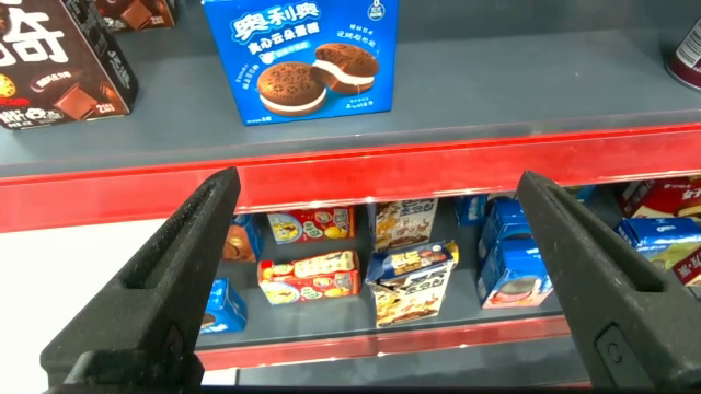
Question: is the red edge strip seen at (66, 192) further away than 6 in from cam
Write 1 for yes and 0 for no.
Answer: 1

